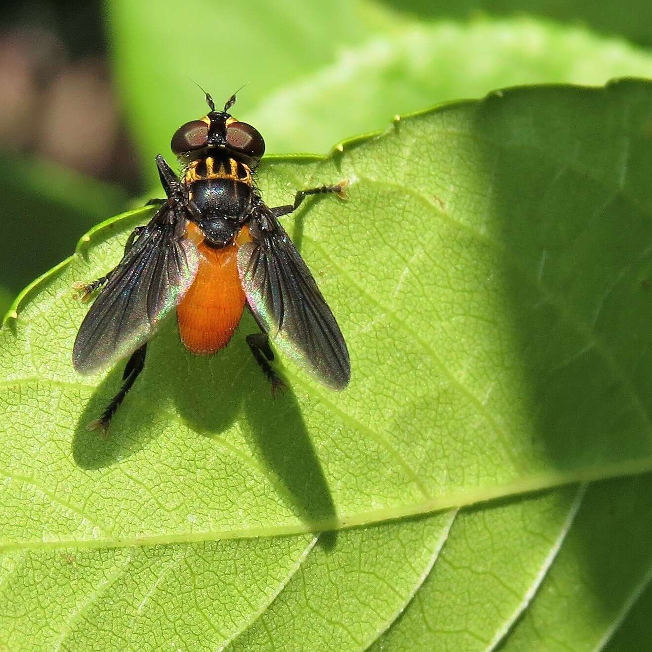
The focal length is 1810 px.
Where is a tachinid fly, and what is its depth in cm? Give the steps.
Location: (211, 267)
Edges: (106, 429), (256, 132)
Span in the image = √((256 - 106)² + (429 - 132)²) = 333 px
Real span ≈ 1.1 cm
Depth = focal length × real span / span in the image = 1810 × 1.1 / 333 = 6.0 cm
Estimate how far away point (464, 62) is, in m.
0.063
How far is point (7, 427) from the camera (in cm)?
5.0
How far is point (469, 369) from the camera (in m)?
0.051
